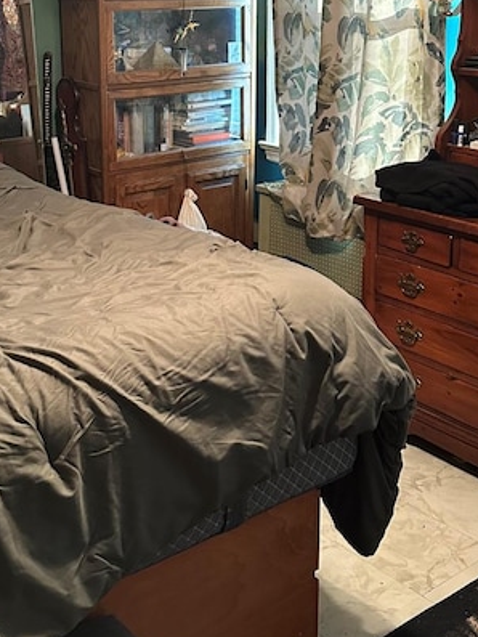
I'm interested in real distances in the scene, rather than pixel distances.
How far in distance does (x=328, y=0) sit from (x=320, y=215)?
90 cm

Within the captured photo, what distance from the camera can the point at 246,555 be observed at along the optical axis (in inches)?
80.4

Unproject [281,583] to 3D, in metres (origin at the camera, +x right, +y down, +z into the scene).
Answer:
(0.09, 0.55, 2.12)

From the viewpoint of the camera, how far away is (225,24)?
14.2ft

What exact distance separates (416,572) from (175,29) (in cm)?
260

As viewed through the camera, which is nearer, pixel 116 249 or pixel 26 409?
pixel 26 409

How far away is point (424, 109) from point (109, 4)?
1.37m

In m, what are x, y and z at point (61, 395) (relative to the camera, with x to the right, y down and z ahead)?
(-0.31, 0.13, 1.68)

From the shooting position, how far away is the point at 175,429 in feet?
5.86

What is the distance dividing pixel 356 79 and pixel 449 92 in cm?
39

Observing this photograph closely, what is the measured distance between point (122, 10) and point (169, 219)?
0.93 metres

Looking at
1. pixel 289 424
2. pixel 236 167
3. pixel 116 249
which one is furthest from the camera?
pixel 236 167

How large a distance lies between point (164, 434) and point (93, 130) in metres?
2.53

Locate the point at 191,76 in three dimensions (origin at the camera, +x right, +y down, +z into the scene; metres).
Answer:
(-0.21, -1.08, 4.18)

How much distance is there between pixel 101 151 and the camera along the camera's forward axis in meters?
4.02

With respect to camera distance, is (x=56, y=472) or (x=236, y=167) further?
(x=236, y=167)

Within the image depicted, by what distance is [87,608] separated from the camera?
165 cm

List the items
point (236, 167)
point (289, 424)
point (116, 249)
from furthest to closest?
point (236, 167)
point (116, 249)
point (289, 424)

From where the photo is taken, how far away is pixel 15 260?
2.33m

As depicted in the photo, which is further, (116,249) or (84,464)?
(116,249)

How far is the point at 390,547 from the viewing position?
2.70 metres

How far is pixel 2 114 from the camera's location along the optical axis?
403cm

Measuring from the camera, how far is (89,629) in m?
1.70
